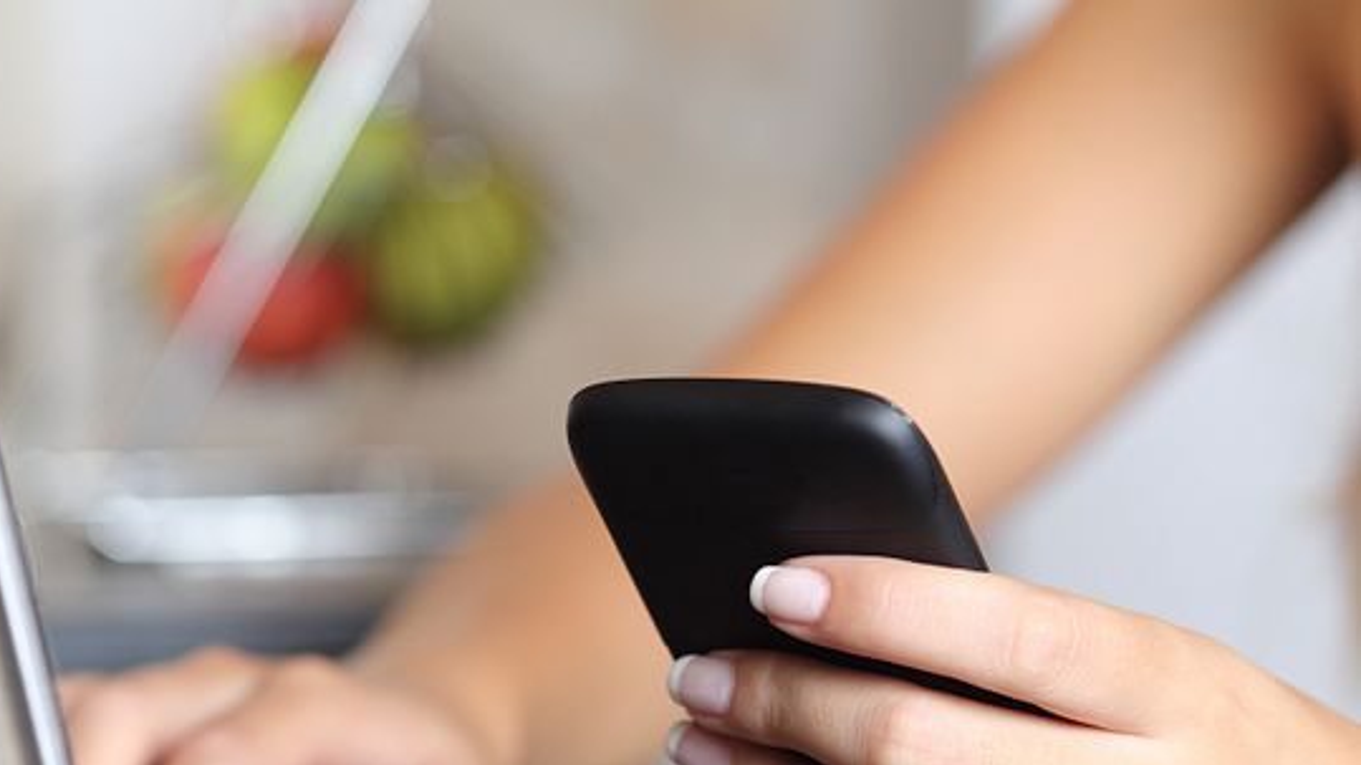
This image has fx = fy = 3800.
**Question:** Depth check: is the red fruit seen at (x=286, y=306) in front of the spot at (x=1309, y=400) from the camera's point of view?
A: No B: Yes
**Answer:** A: No

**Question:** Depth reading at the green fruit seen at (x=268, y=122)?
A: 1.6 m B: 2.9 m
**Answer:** A: 1.6 m

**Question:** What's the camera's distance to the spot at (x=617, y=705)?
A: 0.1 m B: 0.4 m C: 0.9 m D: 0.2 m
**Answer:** C: 0.9 m

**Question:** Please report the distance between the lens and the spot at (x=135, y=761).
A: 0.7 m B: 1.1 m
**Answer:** A: 0.7 m

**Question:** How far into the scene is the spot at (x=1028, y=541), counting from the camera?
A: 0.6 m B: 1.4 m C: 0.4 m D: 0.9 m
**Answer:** B: 1.4 m

